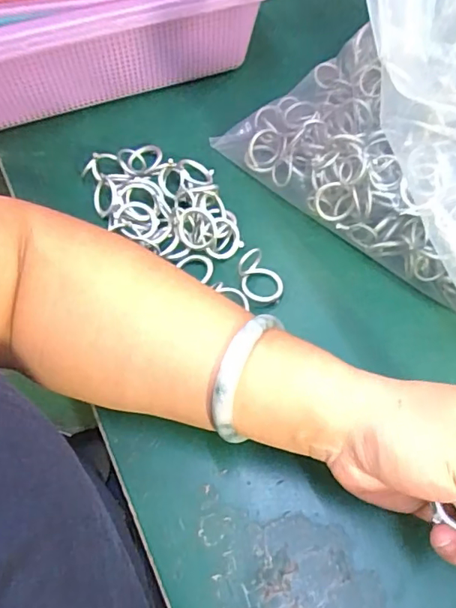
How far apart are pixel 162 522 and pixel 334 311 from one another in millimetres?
166

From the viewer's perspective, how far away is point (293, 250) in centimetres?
35.5

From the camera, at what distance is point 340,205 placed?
0.353 m

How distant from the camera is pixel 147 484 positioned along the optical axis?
28.1 centimetres

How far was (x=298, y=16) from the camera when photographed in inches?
19.34

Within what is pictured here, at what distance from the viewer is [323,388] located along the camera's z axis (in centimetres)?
22.9

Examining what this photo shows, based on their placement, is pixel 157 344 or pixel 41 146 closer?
pixel 157 344

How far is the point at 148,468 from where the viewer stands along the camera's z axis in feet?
0.938

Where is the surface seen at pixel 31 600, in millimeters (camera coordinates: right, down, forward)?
(-59, 90, 155)

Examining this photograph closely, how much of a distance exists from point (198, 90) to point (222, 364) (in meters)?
0.287

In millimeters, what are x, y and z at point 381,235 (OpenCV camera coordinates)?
(103, -45, 337)

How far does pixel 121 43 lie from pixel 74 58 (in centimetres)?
3.4

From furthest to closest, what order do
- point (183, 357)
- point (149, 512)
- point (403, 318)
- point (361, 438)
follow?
point (403, 318) > point (149, 512) > point (183, 357) > point (361, 438)

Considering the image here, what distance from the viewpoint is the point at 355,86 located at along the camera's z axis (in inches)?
14.37

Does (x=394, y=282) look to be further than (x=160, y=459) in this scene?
Yes

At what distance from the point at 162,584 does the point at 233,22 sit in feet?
1.217

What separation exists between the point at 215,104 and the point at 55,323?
0.257 metres

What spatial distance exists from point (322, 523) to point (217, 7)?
1.109 ft

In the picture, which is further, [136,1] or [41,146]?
[41,146]

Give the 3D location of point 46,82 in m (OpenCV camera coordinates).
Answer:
(-0.125, -0.154, 0.378)

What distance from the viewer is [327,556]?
0.846 ft

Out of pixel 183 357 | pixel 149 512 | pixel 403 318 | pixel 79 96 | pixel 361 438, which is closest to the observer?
pixel 361 438

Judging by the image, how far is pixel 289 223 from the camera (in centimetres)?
36.6
